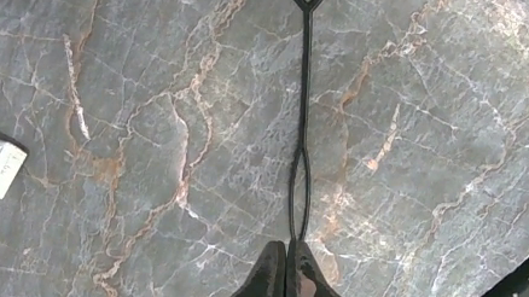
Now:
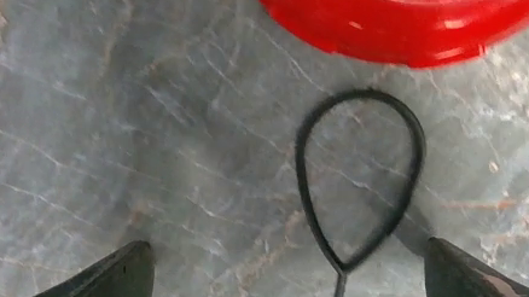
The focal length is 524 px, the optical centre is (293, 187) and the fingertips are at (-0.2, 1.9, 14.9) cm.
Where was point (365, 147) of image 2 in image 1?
out of view
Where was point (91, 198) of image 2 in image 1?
out of view
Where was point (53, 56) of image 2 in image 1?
out of view
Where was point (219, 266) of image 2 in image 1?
[191, 17]
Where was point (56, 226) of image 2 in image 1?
out of view
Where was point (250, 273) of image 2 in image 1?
[221, 22]
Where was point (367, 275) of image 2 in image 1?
[331, 13]
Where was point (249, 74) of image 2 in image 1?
out of view
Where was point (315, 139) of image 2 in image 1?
out of view
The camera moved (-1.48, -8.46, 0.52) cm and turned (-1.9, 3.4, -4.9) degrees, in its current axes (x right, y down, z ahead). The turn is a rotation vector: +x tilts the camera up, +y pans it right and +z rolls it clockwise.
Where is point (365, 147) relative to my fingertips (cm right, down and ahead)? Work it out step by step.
Match in image 1: out of view, so can't triangulate
Estimated depth ≈ 13.9 cm
Right of the camera = (x - centre x) * depth / focal length = (365 - 293) * 13.9 / 524 = 1.9 cm
Down from the camera = (y - centre y) * depth / focal length = (147 - 187) * 13.9 / 524 = -1.1 cm
Offset = (right, down, depth) - fingertips = (1.9, -1.1, 13.9) - (-0.2, 1.9, 14.9) = (2.1, -3.0, -1.0) cm
If I closed now, would that point be between the fingertips? no
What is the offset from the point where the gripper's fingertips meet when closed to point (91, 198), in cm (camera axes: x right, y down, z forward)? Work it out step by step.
Match in image 1: out of view, so can't triangulate
Estimated depth ≈ 14.5 cm
Right of the camera = (x - centre x) * depth / focal length = (91 - 293) * 14.5 / 524 = -5.6 cm
Down from the camera = (y - centre y) * depth / focal length = (198 - 187) * 14.5 / 524 = 0.3 cm
Offset = (right, down, depth) - fingertips = (-5.6, 0.3, 14.5) - (-0.2, 1.9, 14.9) = (-5.4, -1.6, -0.4) cm
If I closed now, would that point be between the fingertips? no
